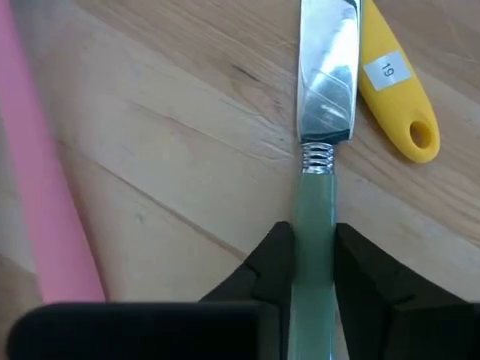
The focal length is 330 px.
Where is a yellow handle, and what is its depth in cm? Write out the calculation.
Position in the image: (398, 103)
Edges: (362, 30), (427, 161)
Span in the image = √((427 − 362)² + (161 − 30)²) = 146 px
Real span ≈ 4.7 cm
Depth = focal length × real span / span in the image = 330 × 4.7 / 146 = 10.6 cm
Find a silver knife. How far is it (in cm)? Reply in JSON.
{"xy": [329, 23], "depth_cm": 10.3}
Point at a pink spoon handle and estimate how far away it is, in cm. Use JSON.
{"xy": [65, 265], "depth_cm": 10.4}
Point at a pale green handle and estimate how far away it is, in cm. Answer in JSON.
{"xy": [312, 335], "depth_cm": 10.3}
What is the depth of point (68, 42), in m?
0.112
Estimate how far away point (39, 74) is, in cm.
11.1
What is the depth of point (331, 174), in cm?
10.6
